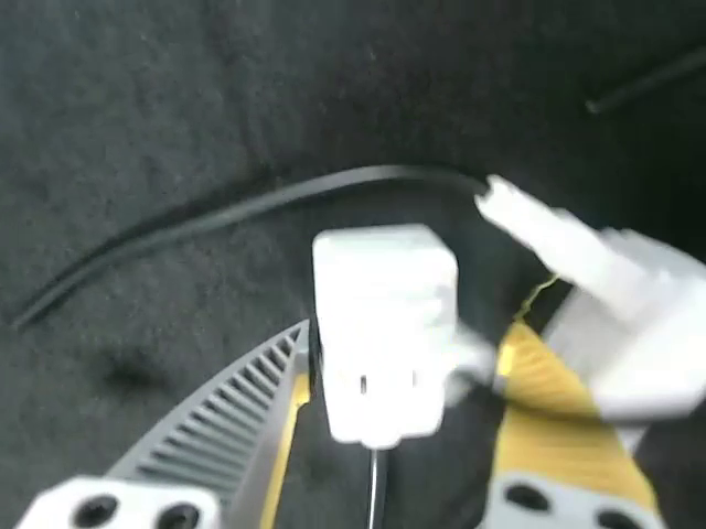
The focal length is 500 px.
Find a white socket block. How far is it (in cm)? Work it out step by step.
Pixel: (385, 320)
Opposite edges: (383, 227), (396, 443)
Span in pixels = √((396 - 383)² + (443 - 227)²) = 216 px
Real span ≈ 4.9 cm
Distance from the camera = focal length × real span / span in pixels = 500 × 4.9 / 216 = 11.3 cm
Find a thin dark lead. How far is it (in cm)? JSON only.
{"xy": [375, 485], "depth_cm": 15.2}
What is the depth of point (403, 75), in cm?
10.3
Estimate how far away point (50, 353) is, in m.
0.134
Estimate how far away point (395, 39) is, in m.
0.099
